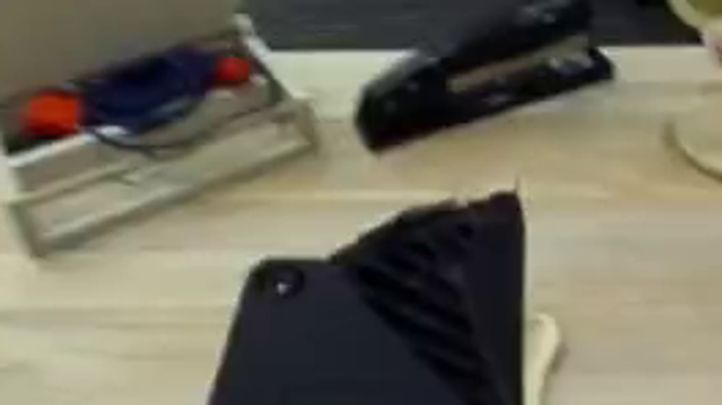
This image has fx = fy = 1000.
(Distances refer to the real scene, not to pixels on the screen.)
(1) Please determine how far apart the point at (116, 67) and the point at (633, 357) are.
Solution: 38.3 centimeters
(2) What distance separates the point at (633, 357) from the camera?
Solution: 48.6 centimeters
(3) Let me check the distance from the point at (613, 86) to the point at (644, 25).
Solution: 179.8 centimeters
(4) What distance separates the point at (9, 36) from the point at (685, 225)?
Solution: 42.2 centimeters
